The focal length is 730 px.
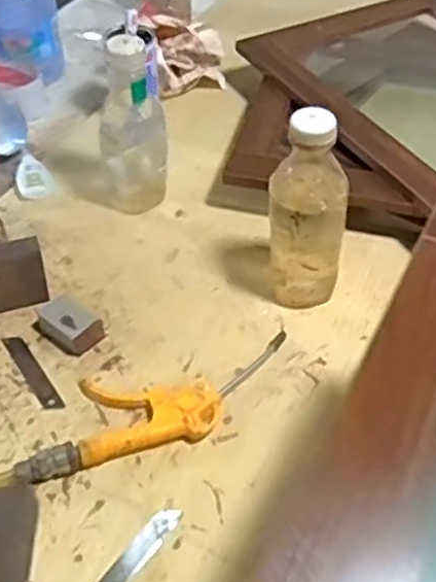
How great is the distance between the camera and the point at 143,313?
28.94 inches

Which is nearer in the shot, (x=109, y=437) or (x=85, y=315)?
(x=109, y=437)

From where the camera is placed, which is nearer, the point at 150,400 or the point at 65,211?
the point at 150,400

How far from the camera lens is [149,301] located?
0.747m

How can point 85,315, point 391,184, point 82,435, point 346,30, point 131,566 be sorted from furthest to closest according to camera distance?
point 346,30, point 391,184, point 85,315, point 82,435, point 131,566

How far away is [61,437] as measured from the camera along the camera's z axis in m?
0.634

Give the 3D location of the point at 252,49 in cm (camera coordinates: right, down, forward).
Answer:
(4.5, -31.8, 94.5)

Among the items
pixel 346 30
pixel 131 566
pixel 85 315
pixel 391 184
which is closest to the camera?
pixel 131 566

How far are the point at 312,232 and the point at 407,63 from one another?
498 millimetres

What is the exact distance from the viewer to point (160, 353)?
70.0 cm

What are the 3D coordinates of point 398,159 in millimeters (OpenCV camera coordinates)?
(197, -143, 784)

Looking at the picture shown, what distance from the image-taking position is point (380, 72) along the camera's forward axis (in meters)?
1.041

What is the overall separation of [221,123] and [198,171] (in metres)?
0.110

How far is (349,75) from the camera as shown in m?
1.043

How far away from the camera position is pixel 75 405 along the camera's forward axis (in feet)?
2.155

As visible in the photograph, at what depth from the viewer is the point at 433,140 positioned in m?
1.054

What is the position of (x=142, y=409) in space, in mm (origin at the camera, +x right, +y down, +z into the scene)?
(-66, 103, 653)

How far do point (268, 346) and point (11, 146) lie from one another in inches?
17.54

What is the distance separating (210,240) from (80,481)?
1.019 feet

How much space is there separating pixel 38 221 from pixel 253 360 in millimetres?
305

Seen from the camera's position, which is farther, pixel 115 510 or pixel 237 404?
pixel 237 404

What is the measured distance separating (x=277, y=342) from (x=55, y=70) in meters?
0.585

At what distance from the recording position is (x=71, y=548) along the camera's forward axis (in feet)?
1.866
